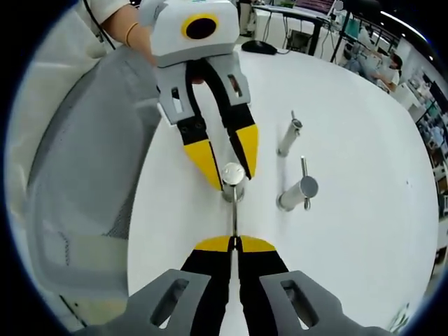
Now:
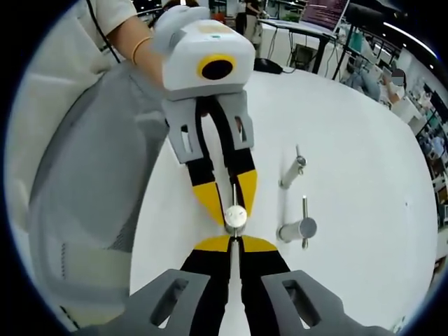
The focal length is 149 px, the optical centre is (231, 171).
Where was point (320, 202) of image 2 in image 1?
[320, 171]
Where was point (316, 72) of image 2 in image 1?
[311, 55]
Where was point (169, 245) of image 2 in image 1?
[165, 219]
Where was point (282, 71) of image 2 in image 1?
[276, 51]
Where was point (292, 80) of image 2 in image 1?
[288, 60]
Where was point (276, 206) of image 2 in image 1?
[274, 173]
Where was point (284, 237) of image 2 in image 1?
[285, 204]
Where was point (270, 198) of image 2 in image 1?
[268, 166]
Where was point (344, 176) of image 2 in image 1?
[342, 147]
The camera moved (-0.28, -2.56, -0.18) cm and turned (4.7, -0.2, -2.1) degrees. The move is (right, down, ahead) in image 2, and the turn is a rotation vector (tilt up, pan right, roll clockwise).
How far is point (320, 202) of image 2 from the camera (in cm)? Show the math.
In image 1: (320, 171)
Lens distortion: too large to triangulate
Estimated depth ≈ 18.5 cm
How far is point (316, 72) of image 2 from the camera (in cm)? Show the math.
In image 1: (311, 55)
Lens distortion: too large to triangulate
Estimated depth ≈ 59.3 cm
